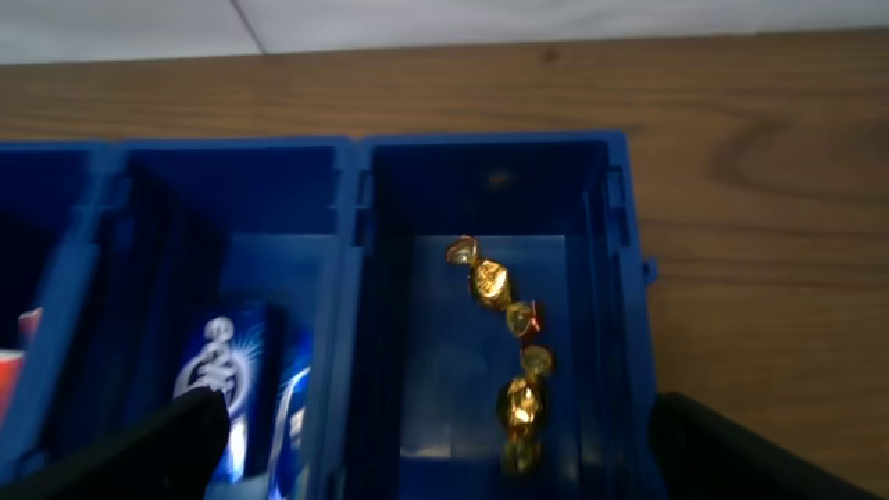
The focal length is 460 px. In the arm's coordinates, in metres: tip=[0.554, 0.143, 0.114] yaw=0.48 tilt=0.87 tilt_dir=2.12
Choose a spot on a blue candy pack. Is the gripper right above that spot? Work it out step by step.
Blue candy pack: pixel (227, 345)
Spot straight below the gripper: (464, 413)
Offset right in the picture ≈ -0.108 m
Offset up in the picture ≈ 0.027 m
Picture right, in the arm's axes = (cos(yaw), sin(yaw)) = (cos(0.48), sin(0.48)) = (0.887, 0.462)
Picture up, in the arm's axes = (-sin(yaw), cos(yaw)) = (-0.462, 0.887)
Move = offset right × picture right + offset up × picture up = -0.108 × (0.887, 0.462) + 0.027 × (-0.462, 0.887) = (-0.108, -0.026) m
New position = tip + move = (0.554, 0.143) + (-0.108, -0.026) = (0.446, 0.117) m
Length of the move = √((-0.108)² + (-0.026)²) = 0.111 m
Lined up (within 0.02 m)? 0.111 ≥ 0.02, so no
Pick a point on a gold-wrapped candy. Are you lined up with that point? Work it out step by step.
Gold-wrapped candy: pixel (489, 275)
Spot straight below the gripper: (464, 413)
Offset right in the picture ≈ 0.013 m
Offset up in the picture ≈ 0.063 m
Picture right, in the arm's axes = (cos(yaw), sin(yaw)) = (cos(0.48), sin(0.48)) = (0.887, 0.462)
Picture up, in the arm's axes = (-sin(yaw), cos(yaw)) = (-0.462, 0.887)
Move = offset right × picture right + offset up × picture up = 0.013 × (0.887, 0.462) + 0.063 × (-0.462, 0.887) = (-0.018, 0.062) m
New position = tip + move = (0.554, 0.143) + (-0.018, 0.062) = (0.536, 0.205) m
Length of the move = √((-0.018)² + 0.062²) = 0.065 m
Lined up (within 0.02 m)? 0.065 ≥ 0.02, so no
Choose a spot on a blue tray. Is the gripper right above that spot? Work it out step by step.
Blue tray: pixel (310, 224)
Spot straight below the gripper: (464, 413)
Offset right in the picture ≈ -0.079 m
Offset up in the picture ≈ 0.091 m
Picture right, in the arm's axes = (cos(yaw), sin(yaw)) = (cos(0.48), sin(0.48)) = (0.887, 0.462)
Picture up, in the arm's axes = (-sin(yaw), cos(yaw)) = (-0.462, 0.887)
Move = offset right × picture right + offset up × picture up = -0.079 × (0.887, 0.462) + 0.091 × (-0.462, 0.887) = (-0.112, 0.044) m
New position = tip + move = (0.554, 0.143) + (-0.112, 0.044) = (0.442, 0.187) m
Length of the move = √((-0.112)² + 0.044²) = 0.120 m
Lined up (within 0.02 m)? 0.120 ≥ 0.02, so no
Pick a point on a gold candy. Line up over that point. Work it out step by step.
Gold candy: pixel (520, 397)
Spot straight below the gripper: (464, 413)
Offset right in the picture ≈ 0.025 m
Offset up in the picture ≈ 0.006 m
Picture right, in the arm's axes = (cos(yaw), sin(yaw)) = (cos(0.48), sin(0.48)) = (0.887, 0.462)
Picture up, in the arm's axes = (-sin(yaw), cos(yaw)) = (-0.462, 0.887)
Move = offset right × picture right + offset up × picture up = 0.025 × (0.887, 0.462) + 0.006 × (-0.462, 0.887) = (0.019, 0.017) m
New position = tip + move = (0.554, 0.143) + (0.019, 0.017) = (0.573, 0.160) m
Length of the move = √(0.019² + 0.017²) = 0.025 m
Lined up to begin with (within 0.02 m)? 0.025 ≥ 0.02, so no
